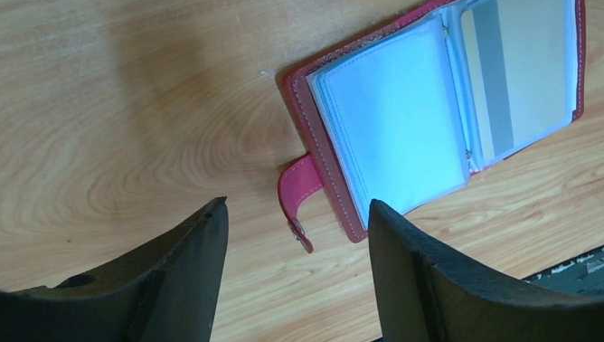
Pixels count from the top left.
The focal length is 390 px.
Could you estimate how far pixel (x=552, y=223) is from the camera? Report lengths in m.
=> 0.274 metres from the camera.
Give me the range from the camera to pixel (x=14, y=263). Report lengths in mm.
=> Somewhere near 172 millimetres.
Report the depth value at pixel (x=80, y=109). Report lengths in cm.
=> Somewhere near 15.3 centimetres.
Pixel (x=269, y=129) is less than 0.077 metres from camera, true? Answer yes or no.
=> no
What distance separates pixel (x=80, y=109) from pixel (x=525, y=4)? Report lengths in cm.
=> 20.2 centimetres
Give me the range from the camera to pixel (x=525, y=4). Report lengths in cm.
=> Close to 18.0 centimetres.
